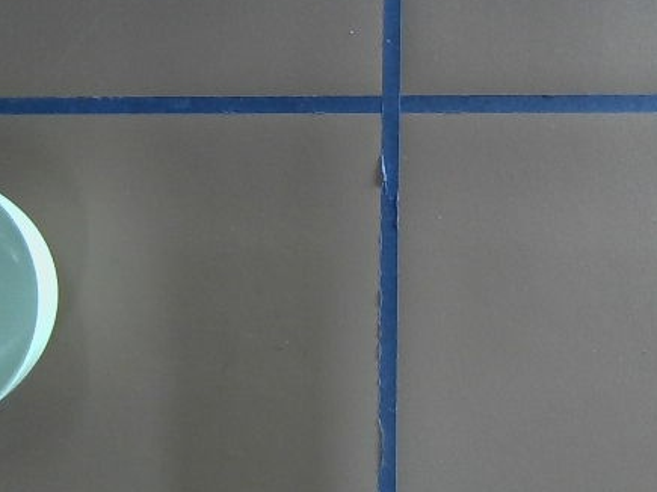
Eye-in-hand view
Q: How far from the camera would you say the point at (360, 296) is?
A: 39.7 cm
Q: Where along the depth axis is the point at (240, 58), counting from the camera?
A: 40.4 cm
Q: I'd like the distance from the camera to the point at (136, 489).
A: 41.4 cm
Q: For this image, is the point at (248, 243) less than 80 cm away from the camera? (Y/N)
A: Y
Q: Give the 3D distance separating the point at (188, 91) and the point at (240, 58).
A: 3.6 cm
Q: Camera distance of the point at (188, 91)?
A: 40.8 cm
